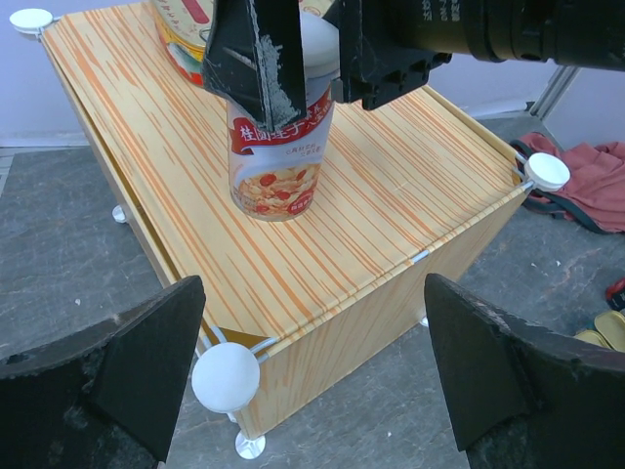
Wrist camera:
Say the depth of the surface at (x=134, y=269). 58.0 centimeters
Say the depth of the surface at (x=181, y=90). 34.7 centimeters
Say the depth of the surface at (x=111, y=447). 8.2 centimeters
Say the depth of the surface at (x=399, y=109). 37.0 centimeters
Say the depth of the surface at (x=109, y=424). 8.1 centimeters
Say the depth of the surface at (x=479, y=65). 78.3 centimeters
